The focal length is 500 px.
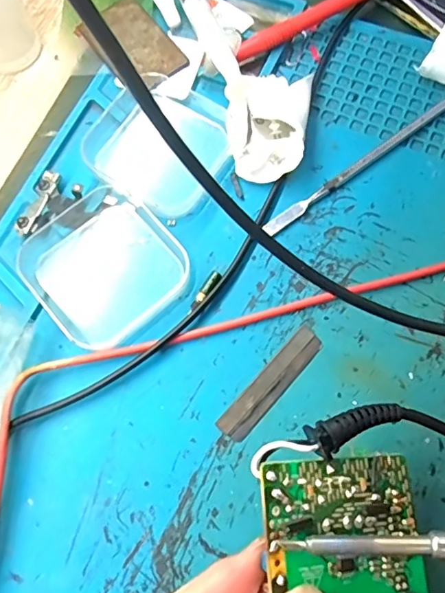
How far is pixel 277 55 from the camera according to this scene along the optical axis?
0.266 metres

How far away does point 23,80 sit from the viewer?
28.1cm

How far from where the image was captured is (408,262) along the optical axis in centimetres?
23.0

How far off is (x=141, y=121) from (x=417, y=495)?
0.217 meters

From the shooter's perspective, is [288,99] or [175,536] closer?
[175,536]

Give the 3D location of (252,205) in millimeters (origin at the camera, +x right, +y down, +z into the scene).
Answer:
(15, -45, 242)

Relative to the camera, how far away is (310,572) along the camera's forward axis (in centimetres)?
16.3

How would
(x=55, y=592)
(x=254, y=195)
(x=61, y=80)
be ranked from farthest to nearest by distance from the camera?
(x=61, y=80)
(x=254, y=195)
(x=55, y=592)

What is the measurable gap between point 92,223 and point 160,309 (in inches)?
2.19

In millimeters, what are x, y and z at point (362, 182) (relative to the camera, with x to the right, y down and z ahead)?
(69, -57, 244)

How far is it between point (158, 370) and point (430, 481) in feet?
0.398

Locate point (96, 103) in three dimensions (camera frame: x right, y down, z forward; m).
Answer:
(-0.067, -0.103, 0.265)

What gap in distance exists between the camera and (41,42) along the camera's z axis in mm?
288

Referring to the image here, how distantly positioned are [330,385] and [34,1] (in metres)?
0.285

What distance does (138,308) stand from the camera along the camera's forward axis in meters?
0.232

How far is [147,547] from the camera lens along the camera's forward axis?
7.98 inches

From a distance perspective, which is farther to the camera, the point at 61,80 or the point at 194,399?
the point at 61,80

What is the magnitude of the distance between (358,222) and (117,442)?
149 millimetres

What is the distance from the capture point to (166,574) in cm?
19.9

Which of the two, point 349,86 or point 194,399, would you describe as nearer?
point 194,399

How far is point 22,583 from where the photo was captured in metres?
0.202

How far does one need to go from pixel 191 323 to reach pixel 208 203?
0.062 meters

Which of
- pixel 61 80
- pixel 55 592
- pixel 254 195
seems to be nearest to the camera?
pixel 55 592
